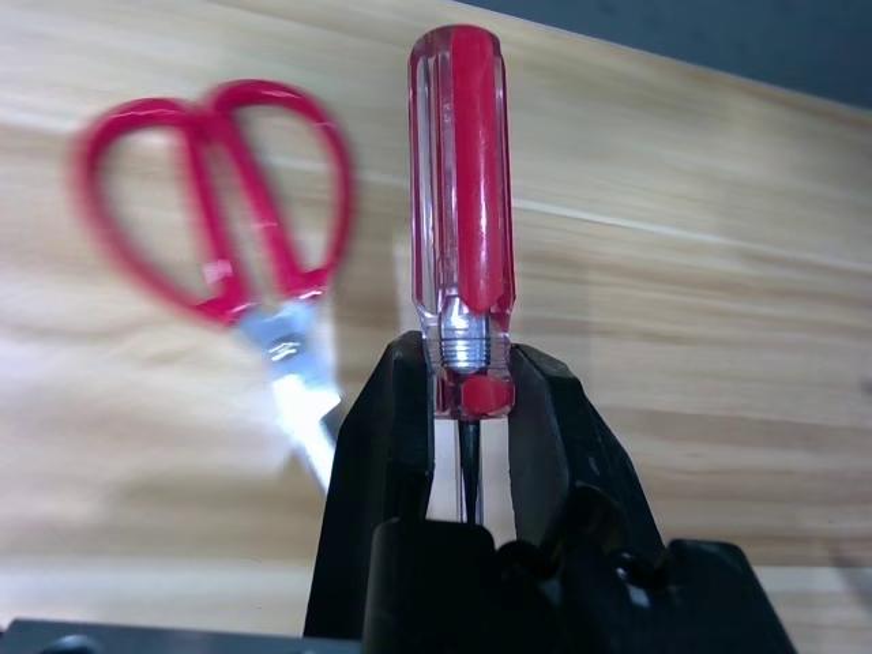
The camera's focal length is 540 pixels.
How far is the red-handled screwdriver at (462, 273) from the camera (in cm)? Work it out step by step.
Physical span ≈ 2.3 cm
Edge pixels: (413, 274), (512, 272)
Span in pixels = √((512 − 413)² + (274 − 272)²) = 99 px
Depth = focal length × physical span / span in pixels = 540 × 2.3 / 99 = 12.5 cm
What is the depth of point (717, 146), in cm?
24.1
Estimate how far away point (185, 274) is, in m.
0.18
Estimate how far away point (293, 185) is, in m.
0.20
